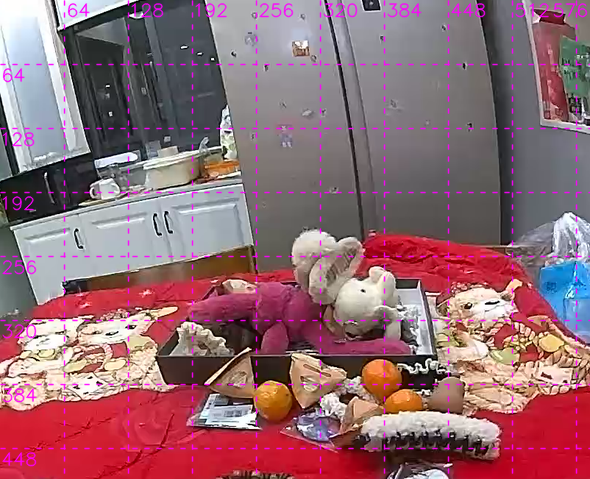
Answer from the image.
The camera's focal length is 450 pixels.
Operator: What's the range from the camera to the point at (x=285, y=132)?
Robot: 4.9 ft
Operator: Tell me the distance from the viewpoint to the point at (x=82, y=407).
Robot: 1.5 ft
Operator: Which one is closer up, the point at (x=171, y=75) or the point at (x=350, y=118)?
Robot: The point at (x=350, y=118)
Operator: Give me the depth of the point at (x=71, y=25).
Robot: 7.2 ft
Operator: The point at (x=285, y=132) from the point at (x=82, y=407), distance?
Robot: 3.9 ft
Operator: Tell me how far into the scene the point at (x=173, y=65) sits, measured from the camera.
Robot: 7.5 ft
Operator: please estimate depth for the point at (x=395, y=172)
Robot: 4.9 ft
